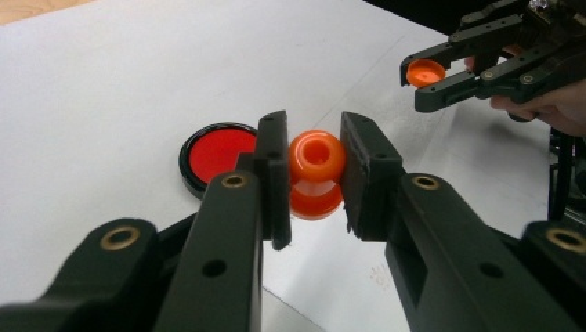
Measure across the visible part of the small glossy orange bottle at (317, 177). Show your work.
Actual size ≈ 3.2 cm
Edges: (317, 130), (317, 219)
Apparent size = 219 − 130 = 89 px
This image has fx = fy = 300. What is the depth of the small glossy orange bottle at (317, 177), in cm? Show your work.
Distance from the camera = focal length × actual size ÷ apparent size = 300 × 3.2 ÷ 89 = 10.8 cm
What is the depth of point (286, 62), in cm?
32.1
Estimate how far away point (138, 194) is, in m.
0.20
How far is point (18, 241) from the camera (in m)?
0.17
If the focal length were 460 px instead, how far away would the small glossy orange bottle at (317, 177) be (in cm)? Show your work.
Distance from the camera = focal length × actual size ÷ apparent size = 460 × 3.2 ÷ 89 = 16.5 cm
